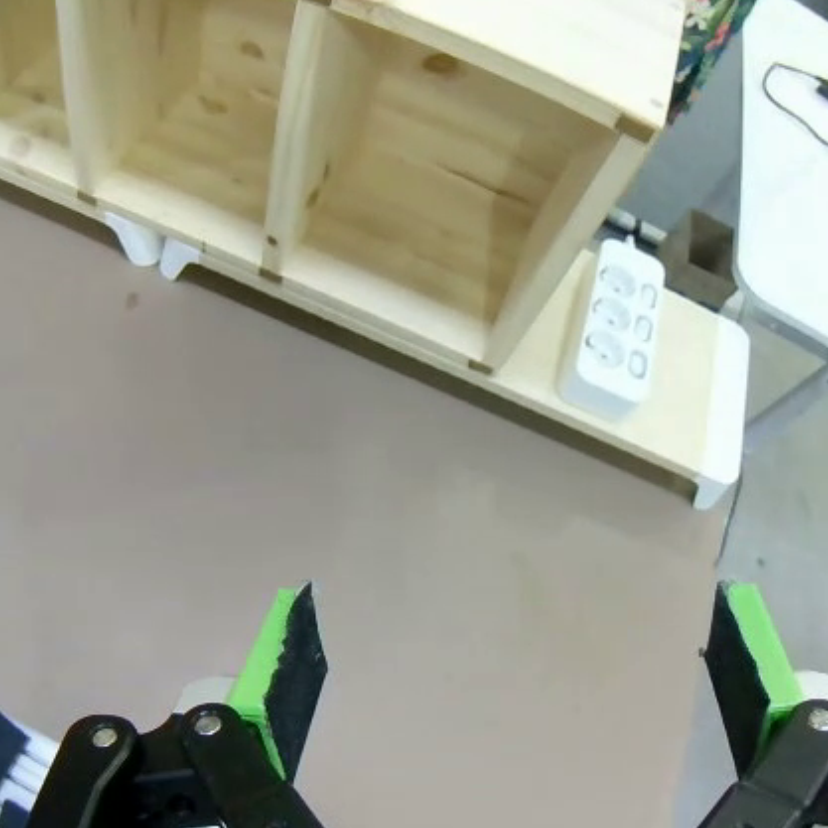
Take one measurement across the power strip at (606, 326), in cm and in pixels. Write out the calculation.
True size ≈ 7.6 cm
Edges: (574, 318), (654, 339)
Size in pixels = √((654 − 574)² + (339 − 318)²) = 83 px
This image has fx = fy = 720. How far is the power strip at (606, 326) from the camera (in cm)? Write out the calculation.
Depth = focal length × true size / size in pixels = 720 × 7.6 / 83 = 65.9 cm
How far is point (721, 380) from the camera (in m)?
0.70
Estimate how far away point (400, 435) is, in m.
0.61
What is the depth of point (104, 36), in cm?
42.3
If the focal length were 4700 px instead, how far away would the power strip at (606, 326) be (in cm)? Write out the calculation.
Depth = focal length × true size / size in pixels = 4700 × 7.6 / 83 = 430.4 cm
